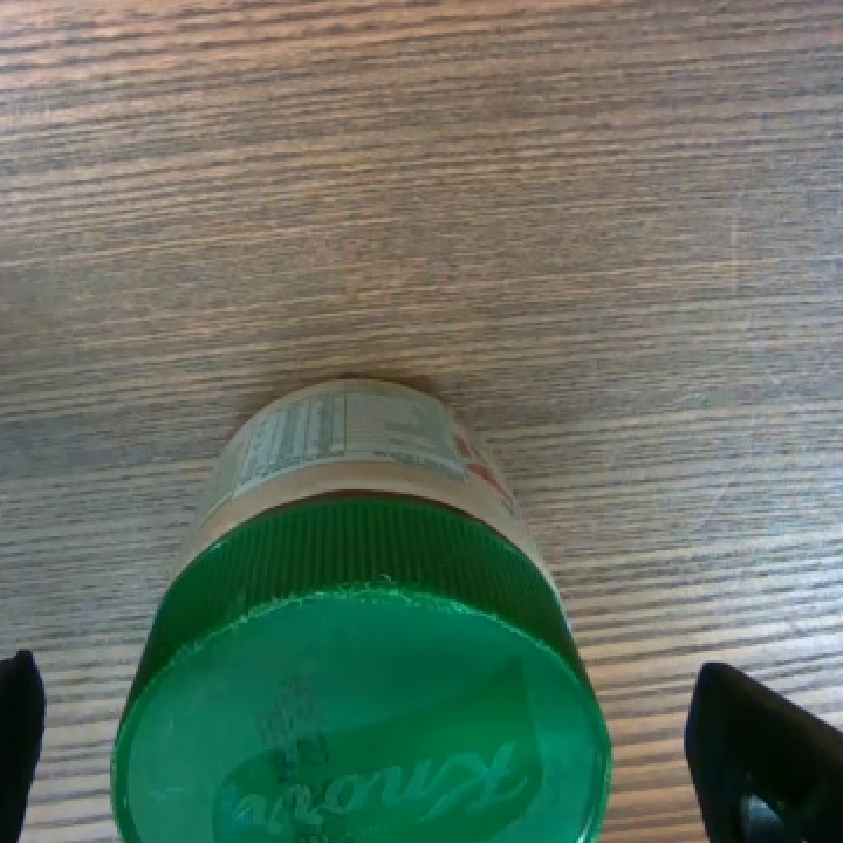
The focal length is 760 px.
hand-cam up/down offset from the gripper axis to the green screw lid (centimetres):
0.4 up
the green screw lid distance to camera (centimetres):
9.2
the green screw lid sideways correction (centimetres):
0.1 left
